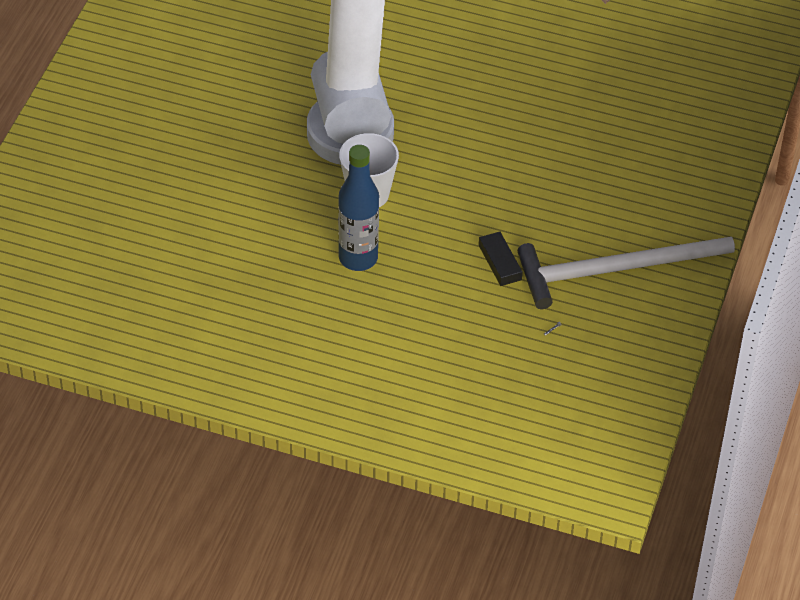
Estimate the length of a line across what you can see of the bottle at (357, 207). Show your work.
Real size ≈ 5.8 cm
Opposite edges: (339, 207), (378, 207)
Apparent size = 378 - 339 = 39 px
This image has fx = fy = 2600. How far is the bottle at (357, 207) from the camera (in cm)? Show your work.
Distance = focal length * real size / apparent size = 2600 * 5.8 / 39 = 386.7 cm
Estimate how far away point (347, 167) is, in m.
3.999
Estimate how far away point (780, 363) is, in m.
3.930
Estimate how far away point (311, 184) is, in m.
4.037
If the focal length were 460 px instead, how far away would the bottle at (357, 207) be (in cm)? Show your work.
Distance = focal length * real size / apparent size = 460 * 5.8 / 39 = 68.4 cm
